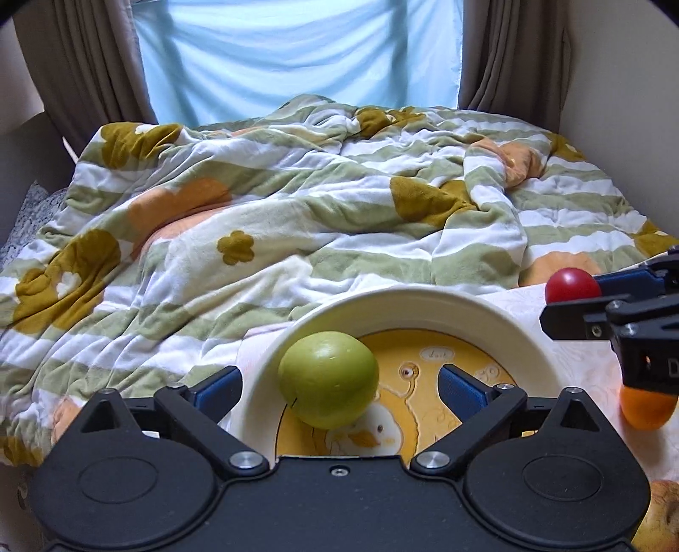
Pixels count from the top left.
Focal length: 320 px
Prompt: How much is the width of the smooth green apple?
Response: The smooth green apple: about 51 millimeters.

